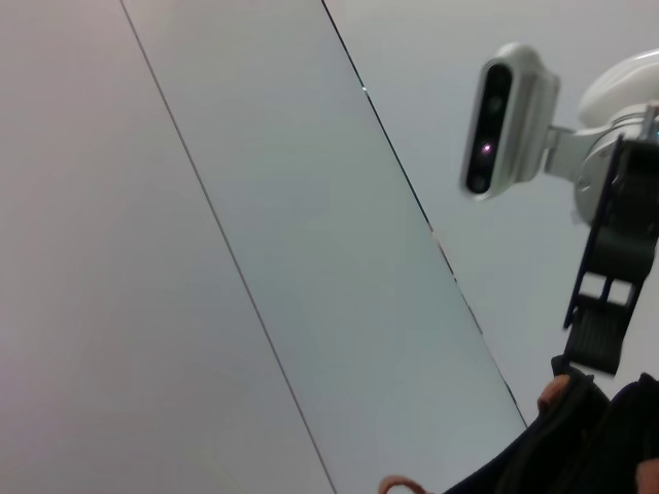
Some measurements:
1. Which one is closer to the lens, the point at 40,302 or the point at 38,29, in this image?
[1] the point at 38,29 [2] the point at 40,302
2
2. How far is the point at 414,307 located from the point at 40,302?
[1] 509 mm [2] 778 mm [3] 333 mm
1
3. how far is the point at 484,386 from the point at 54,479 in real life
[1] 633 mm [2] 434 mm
1
